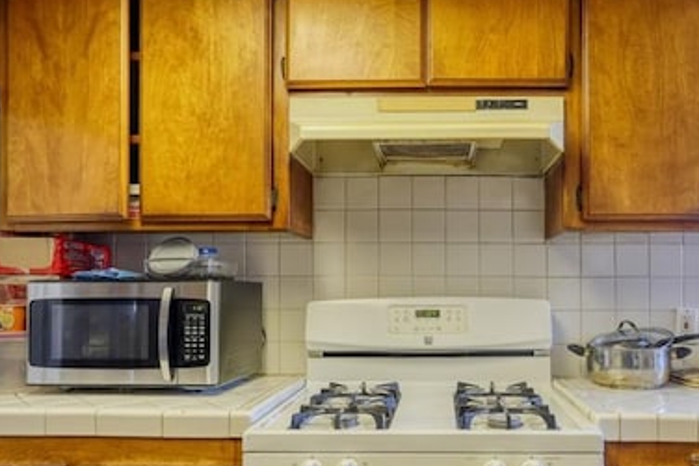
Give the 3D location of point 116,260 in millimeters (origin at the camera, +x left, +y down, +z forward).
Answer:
(756, 97, 2165)

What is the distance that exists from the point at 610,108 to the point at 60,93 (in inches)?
59.7

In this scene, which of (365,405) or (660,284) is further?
(660,284)

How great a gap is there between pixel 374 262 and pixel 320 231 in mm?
204

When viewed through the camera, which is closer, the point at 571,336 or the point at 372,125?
the point at 372,125

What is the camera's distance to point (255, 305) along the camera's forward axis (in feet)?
6.61

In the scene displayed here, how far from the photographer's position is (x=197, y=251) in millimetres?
1827

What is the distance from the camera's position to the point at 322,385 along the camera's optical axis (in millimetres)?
1886

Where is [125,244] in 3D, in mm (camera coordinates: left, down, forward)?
(727, 43, 2170)

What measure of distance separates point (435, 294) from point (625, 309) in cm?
61

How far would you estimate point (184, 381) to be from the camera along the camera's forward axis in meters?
1.65

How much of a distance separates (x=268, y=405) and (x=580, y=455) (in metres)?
0.75

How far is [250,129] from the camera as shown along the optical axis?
5.95 ft

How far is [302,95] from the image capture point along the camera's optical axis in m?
1.81

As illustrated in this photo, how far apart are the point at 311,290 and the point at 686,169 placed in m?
1.18

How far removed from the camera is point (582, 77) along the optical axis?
1.71 m

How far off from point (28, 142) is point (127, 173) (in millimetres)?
291

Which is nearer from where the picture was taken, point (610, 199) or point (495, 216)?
point (610, 199)

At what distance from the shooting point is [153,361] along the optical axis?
65.5 inches

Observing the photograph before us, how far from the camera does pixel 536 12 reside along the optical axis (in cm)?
173

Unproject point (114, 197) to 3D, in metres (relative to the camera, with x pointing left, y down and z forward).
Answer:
(0.64, -0.09, 1.84)
